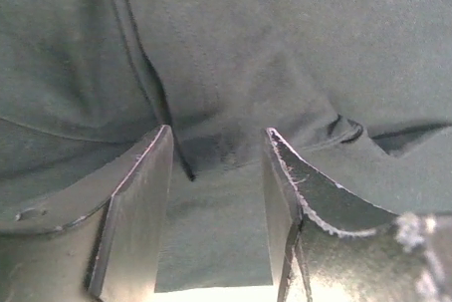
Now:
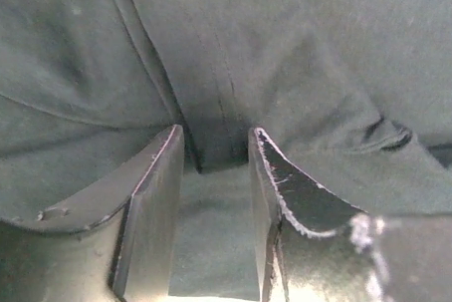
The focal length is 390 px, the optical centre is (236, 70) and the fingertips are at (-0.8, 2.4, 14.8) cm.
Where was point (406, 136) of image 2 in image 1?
[359, 130]
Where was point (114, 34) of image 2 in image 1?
[116, 57]
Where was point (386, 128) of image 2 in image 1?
[344, 124]
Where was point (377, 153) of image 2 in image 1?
[337, 146]
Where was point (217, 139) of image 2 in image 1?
[205, 146]
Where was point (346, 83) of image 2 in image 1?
[311, 90]
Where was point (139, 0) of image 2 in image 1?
[141, 26]
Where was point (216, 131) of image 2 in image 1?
[204, 139]
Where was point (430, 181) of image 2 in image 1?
[373, 166]
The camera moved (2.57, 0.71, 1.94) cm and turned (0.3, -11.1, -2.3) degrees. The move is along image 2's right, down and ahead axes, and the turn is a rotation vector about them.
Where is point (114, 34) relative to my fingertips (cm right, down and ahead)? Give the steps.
Same point in image 1: (116, 57)
Lens distortion: small
With the camera's turn undone = (116, 57) rotated by (-0.3, 11.1, 2.3) degrees = (196, 56)
Disparity in x = 196 - 114 = 82 px
Pixels from centre = 196 - 236 = -40 px
Depth = (focal length * move right - pixels from centre * move ahead) / disparity = (390 * 2.57 - (-40) * 1.94) / 82 = (1002.3 - (-77.6)) / 82 = 1079.9 / 82 = 13.2 cm
Right of the camera = (x - centre x) * depth / focal length = (114 - 236) * 13.2 / 390 = -4.1 cm
Down from the camera = (y - centre y) * depth / focal length = (34 - 70) * 13.2 / 390 = -1.2 cm
Offset = (right, down, depth) - fingertips = (-4.1, -1.2, 13.2) - (-0.8, 2.4, 14.8) = (-3.3, -3.6, -1.6) cm
Between the fingers? no
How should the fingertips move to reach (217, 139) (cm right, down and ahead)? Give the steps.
Same point in image 1: (205, 146)
Lens distortion: small
With the camera's turn undone = (205, 146) rotated by (-0.3, 11.1, 2.3) degrees = (278, 149)
Disparity in x = 278 - 217 = 61 px
Pixels from centre = 278 - 236 = 42 px
Depth = (focal length * move right - pixels from centre * move ahead) / disparity = (390 * 2.57 - 42 * 1.94) / 61 = (1002.3 - 81.48) / 61 = 920.82 / 61 = 15.1 cm
Right of the camera = (x - centre x) * depth / focal length = (217 - 236) * 15.1 / 390 = -0.7 cm
Down from the camera = (y - centre y) * depth / focal length = (139 - 70) * 15.1 / 390 = 2.7 cm
Offset = (right, down, depth) - fingertips = (-0.7, 2.7, 15.1) - (-0.8, 2.4, 14.8) = (0.1, 0.3, 0.3) cm
Between the fingers? yes
